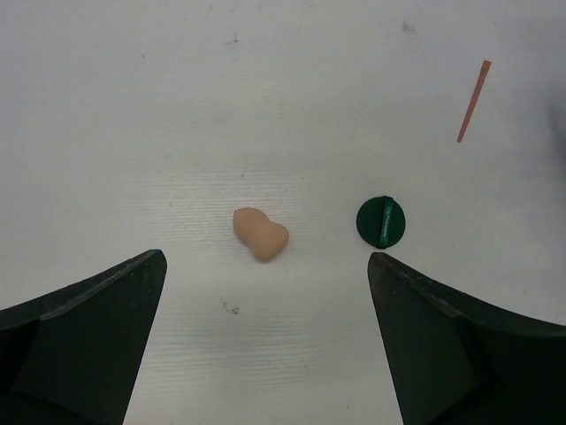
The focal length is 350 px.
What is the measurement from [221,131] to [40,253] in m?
0.203

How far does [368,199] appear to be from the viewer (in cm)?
35.3

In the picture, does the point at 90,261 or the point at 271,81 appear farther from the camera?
the point at 271,81

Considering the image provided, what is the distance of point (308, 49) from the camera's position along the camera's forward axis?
14.36 inches

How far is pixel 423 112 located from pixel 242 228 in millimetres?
232

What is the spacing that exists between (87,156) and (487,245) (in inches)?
16.31

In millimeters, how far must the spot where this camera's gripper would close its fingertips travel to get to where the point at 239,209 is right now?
179

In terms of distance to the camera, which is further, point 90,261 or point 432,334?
point 90,261

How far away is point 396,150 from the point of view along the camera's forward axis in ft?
1.189

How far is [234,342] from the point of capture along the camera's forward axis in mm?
323

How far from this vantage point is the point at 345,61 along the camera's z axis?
368mm

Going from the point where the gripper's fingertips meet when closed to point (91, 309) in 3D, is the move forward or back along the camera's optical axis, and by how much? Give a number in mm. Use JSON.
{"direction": "back", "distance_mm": 57}

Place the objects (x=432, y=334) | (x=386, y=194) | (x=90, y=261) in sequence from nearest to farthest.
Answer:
(x=432, y=334)
(x=90, y=261)
(x=386, y=194)

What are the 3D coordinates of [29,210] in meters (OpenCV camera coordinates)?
(-0.231, -0.007, 0.316)

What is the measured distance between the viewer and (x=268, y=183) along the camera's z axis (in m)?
0.343

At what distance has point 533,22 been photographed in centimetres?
39.9

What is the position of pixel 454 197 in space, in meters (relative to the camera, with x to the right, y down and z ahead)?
(0.185, -0.022, 0.363)

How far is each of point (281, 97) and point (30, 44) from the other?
0.821ft

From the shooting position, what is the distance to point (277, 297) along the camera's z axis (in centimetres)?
33.2

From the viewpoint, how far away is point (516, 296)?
0.359 metres

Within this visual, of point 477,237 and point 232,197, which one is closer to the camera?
point 232,197

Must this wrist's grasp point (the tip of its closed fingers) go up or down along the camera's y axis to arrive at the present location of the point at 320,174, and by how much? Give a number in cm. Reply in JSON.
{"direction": "up", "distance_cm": 6.1}

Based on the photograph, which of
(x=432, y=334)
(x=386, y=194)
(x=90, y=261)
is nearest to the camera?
(x=432, y=334)

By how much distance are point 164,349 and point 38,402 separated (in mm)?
260

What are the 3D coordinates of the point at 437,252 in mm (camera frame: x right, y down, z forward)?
(163, 36, 355)

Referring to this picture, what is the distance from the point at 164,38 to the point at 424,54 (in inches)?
10.96

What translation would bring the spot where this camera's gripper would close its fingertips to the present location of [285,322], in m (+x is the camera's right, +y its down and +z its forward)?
(0.011, 0.083, 0.180)
